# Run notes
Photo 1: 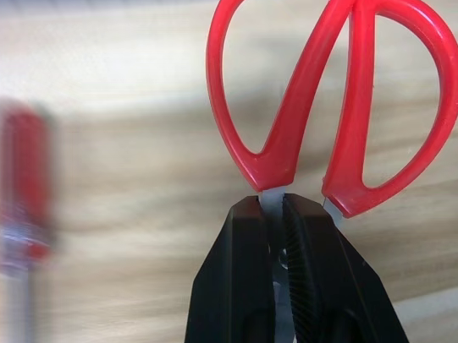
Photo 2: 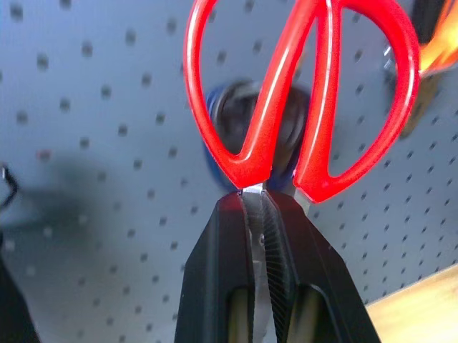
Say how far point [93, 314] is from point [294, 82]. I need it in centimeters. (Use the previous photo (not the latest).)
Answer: 12.6 cm.
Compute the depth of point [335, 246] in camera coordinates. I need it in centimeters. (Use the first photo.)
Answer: 6.9 cm.
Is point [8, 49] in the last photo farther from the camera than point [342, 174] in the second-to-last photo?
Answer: Yes.
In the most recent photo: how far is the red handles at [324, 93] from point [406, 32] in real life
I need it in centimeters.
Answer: 3.2 cm.
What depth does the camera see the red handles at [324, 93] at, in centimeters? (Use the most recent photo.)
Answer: 9.0 cm.
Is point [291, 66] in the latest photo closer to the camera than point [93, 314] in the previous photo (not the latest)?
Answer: Yes.
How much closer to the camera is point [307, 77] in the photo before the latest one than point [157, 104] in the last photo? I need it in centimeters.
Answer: 8.9 cm.
